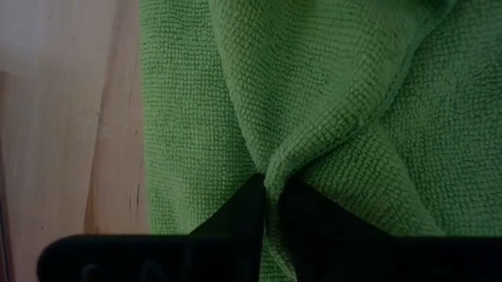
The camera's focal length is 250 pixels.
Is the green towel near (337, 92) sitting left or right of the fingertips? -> right
